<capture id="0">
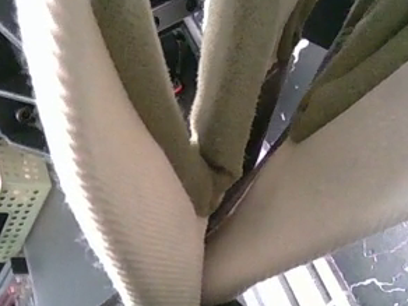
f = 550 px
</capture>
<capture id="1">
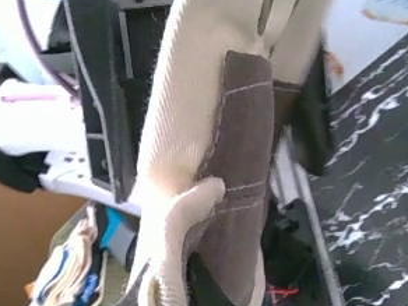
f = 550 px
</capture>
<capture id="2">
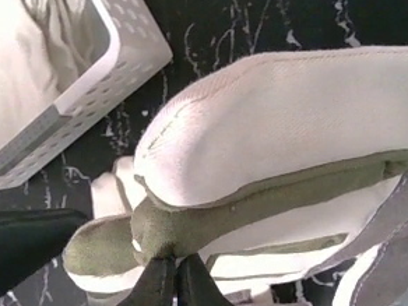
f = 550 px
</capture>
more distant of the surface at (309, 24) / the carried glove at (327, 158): surface at (309, 24)
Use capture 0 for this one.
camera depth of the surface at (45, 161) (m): 0.837
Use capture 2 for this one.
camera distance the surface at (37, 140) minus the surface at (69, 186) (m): -0.092
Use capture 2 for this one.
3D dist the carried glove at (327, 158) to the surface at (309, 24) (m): 0.237
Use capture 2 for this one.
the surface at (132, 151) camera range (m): 0.425
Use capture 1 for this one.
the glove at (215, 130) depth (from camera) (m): 0.132
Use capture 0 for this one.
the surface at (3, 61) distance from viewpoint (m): 0.188
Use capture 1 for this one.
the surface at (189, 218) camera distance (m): 0.121
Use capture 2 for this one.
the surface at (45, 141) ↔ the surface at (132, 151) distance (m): 0.066
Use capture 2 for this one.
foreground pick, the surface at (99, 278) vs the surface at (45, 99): surface at (99, 278)
